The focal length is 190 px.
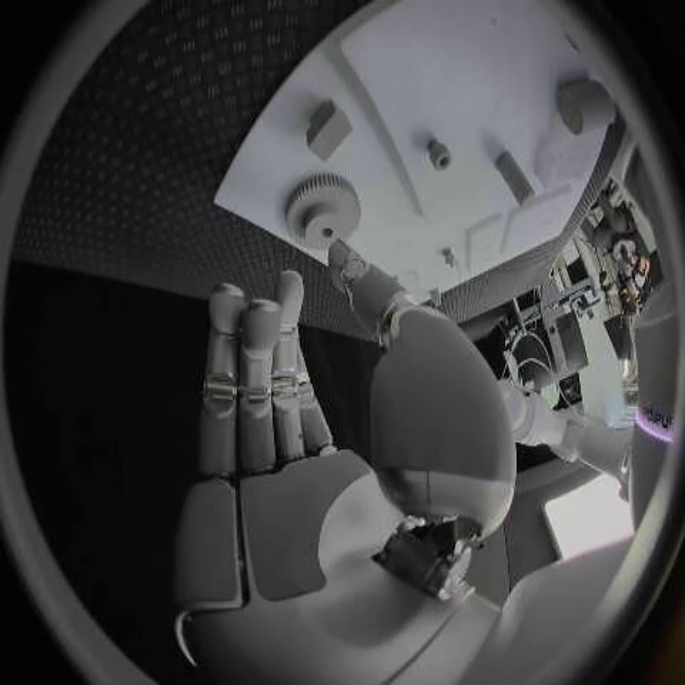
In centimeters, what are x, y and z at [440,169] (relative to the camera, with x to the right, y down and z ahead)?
(6.6, -8.8, 9.3)

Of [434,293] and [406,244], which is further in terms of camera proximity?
[434,293]

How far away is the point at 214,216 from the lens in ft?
0.409

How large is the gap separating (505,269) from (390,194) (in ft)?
1.193

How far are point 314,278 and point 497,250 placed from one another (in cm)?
29.4

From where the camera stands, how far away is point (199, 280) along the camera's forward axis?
18.0 cm

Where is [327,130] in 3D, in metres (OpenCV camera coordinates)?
(-0.004, -0.082, 0.072)

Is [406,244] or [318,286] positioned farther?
[318,286]

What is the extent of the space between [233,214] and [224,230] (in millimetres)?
17

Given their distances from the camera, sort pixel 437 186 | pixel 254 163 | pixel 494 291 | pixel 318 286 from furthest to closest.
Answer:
pixel 494 291 > pixel 318 286 > pixel 437 186 > pixel 254 163

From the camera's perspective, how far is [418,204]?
0.509 ft

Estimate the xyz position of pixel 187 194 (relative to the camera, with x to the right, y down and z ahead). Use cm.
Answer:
(-10.9, -8.6, 9.9)

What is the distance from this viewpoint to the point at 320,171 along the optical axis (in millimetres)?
117

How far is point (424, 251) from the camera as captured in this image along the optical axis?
226 millimetres

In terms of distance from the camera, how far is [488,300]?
1.619 ft

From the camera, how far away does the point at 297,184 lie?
0.122 meters

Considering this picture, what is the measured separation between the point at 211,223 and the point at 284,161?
0.076 meters

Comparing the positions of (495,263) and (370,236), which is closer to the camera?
(370,236)

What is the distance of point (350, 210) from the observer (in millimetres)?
136

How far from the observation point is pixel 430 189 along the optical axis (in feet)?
0.412

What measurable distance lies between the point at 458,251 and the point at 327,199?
0.702ft

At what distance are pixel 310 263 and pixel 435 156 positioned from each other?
15.6cm

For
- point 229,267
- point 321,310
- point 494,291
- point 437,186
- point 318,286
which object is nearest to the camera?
point 437,186
